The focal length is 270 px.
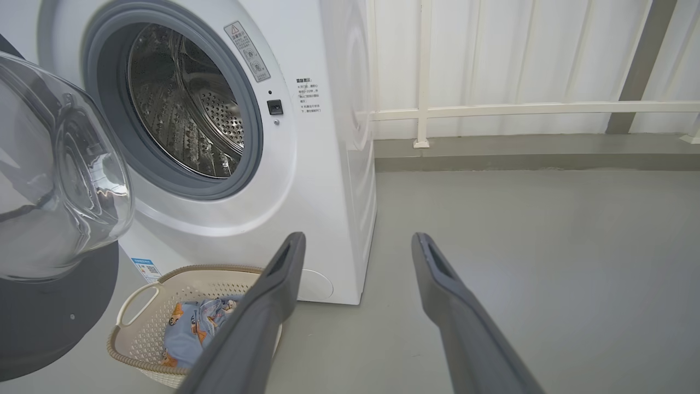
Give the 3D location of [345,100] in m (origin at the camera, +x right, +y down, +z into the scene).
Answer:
(-0.004, -0.155, 0.439)

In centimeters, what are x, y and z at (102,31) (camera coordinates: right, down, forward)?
(-36.0, -24.3, 38.1)

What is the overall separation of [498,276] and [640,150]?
891 millimetres

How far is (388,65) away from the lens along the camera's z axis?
43.38 inches

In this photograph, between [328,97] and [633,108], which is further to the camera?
[633,108]

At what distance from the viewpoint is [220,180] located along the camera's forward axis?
1.760 feet

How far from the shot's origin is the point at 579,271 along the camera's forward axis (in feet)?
2.075

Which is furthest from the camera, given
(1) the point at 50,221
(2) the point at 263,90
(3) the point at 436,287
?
(2) the point at 263,90

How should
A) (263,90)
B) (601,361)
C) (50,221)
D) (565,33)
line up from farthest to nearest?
(565,33), (601,361), (263,90), (50,221)

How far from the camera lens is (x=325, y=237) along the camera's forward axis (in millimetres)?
503

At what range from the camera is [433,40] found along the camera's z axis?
1.035m

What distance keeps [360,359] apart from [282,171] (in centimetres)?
38.2

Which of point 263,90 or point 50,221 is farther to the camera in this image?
point 263,90

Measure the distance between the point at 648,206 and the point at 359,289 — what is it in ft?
3.151

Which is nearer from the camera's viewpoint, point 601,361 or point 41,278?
point 41,278

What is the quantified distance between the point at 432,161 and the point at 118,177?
1.034m

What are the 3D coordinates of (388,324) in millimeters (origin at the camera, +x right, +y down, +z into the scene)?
(84, 270, 574)

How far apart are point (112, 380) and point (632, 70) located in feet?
5.755

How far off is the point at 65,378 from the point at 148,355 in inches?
8.21

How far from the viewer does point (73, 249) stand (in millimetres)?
305

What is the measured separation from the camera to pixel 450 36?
1019 millimetres

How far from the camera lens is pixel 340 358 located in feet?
1.712

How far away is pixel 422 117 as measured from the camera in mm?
1141
